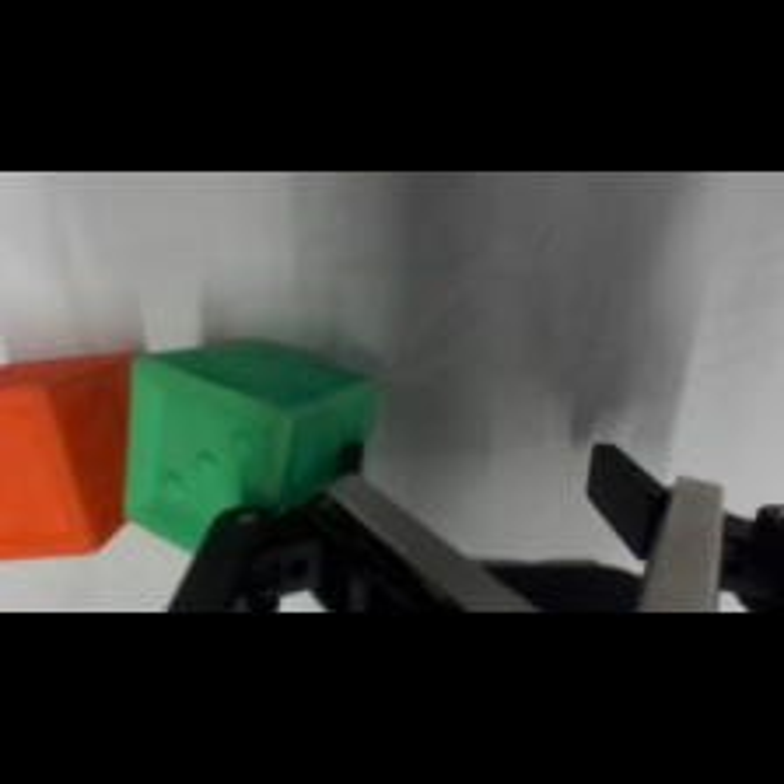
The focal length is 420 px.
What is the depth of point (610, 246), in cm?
15.0
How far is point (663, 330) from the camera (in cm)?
15.7
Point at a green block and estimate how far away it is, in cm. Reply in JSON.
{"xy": [215, 432], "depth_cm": 10.8}
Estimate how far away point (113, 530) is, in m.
0.134
